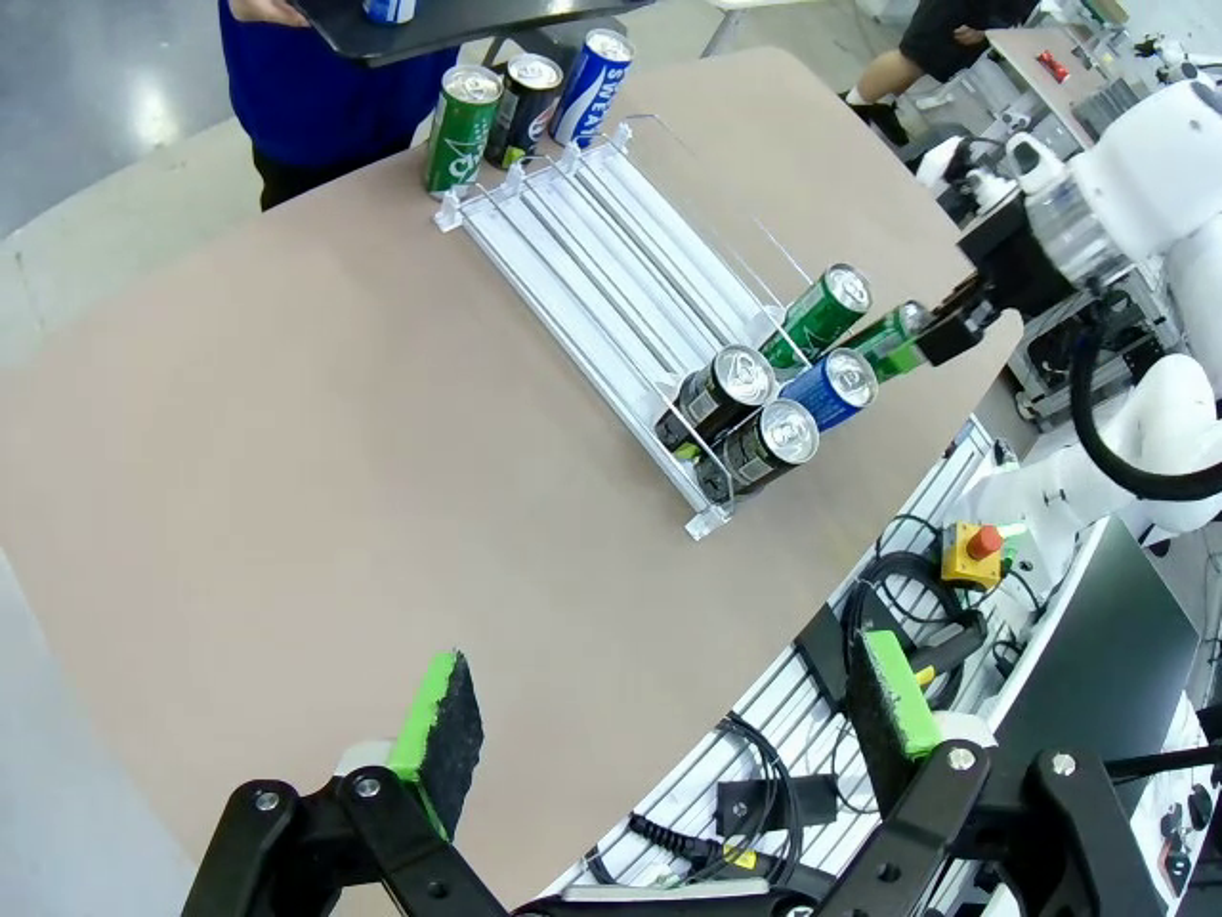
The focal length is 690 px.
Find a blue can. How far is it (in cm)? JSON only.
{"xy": [837, 386], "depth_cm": 51.6}
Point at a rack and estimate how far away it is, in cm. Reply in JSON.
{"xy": [642, 285], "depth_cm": 65.3}
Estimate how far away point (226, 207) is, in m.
1.432
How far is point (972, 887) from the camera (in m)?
0.682
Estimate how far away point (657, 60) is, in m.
2.153
